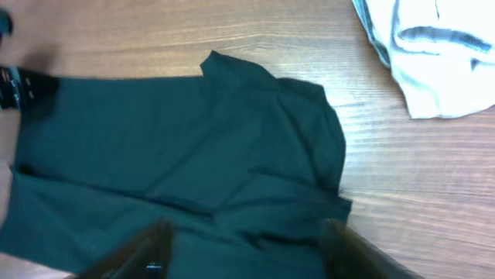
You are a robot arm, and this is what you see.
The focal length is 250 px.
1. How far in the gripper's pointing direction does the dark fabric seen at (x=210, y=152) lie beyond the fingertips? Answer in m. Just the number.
0.263
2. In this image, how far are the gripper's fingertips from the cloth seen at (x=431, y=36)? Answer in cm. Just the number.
27.3
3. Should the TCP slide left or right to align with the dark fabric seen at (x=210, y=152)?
left
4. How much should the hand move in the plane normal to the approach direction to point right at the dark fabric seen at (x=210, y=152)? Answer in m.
0.054 to the left; 0.105 down
